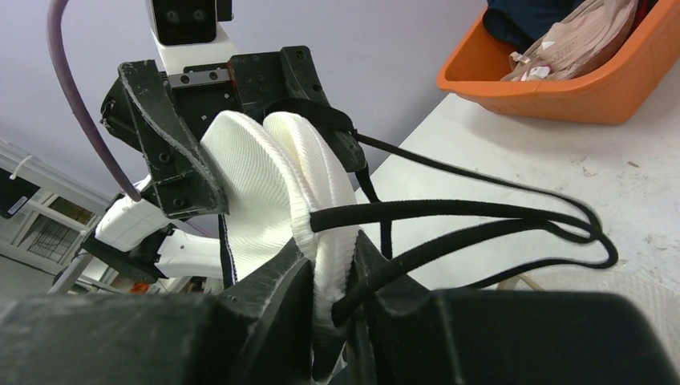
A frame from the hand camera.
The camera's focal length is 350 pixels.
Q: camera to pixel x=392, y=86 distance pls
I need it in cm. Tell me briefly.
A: Relative to the camera, pixel x=392, y=86 sits at a depth of 71.8 cm.
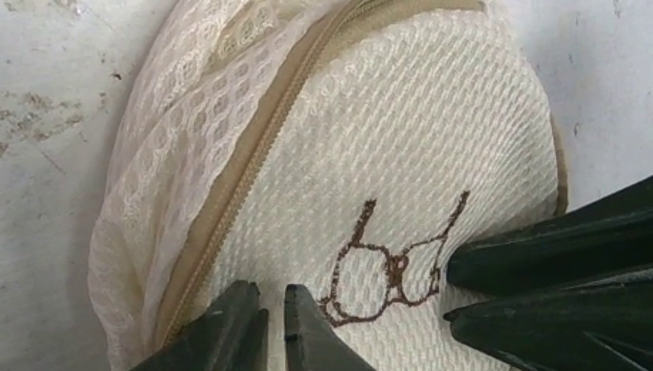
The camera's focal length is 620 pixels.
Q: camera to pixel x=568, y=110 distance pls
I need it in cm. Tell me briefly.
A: Relative to the camera, pixel x=568, y=110 sits at a depth of 27.1 cm.
